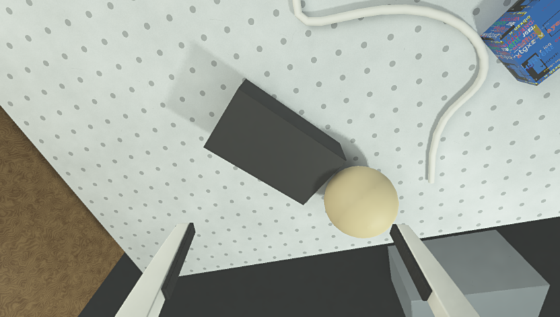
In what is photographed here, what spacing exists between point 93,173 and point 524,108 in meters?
0.48

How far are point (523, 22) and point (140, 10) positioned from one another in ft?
1.02

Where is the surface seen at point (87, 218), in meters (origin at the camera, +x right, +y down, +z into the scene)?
(-0.355, 0.110, 0.450)

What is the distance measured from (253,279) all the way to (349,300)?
2.643ft

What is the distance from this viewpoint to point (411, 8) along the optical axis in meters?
0.20

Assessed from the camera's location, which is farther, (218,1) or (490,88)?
(490,88)

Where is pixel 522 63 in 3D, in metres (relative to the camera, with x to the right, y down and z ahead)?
(0.200, -0.079, 0.201)

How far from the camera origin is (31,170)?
381 millimetres

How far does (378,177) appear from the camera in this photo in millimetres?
235

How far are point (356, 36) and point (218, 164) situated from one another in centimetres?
19.5

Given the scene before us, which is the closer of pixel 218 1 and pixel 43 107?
pixel 218 1

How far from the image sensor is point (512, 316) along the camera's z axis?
134.6cm

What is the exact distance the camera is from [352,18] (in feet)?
0.67

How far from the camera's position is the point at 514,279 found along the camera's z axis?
127.5 centimetres

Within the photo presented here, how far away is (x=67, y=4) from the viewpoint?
214 mm

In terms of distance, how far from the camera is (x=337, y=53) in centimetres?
22.3

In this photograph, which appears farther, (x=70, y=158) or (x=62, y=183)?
(x=62, y=183)
